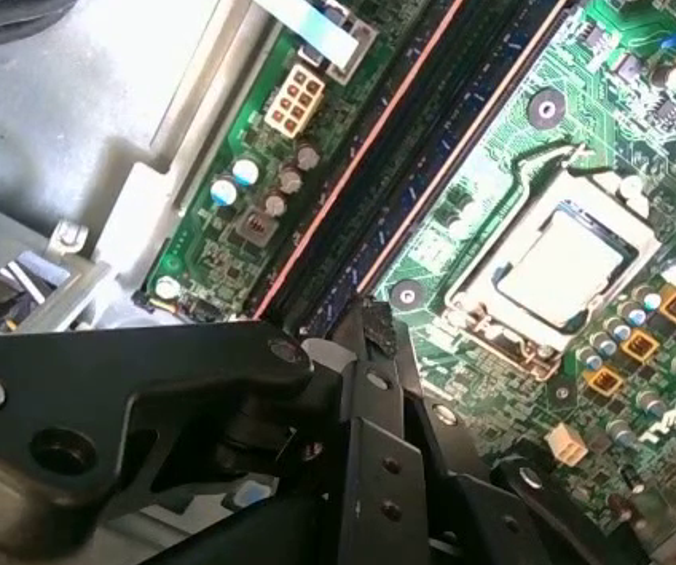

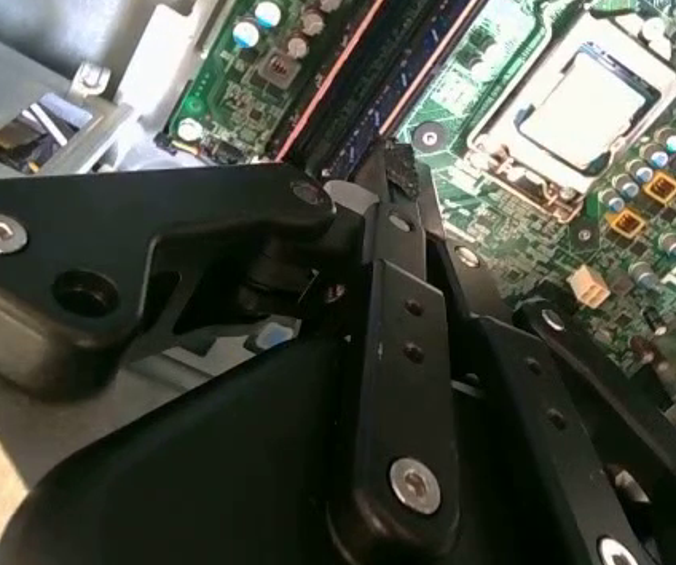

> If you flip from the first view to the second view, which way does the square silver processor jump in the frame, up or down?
Up
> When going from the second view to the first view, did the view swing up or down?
Up
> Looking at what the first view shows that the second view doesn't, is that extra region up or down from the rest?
Up
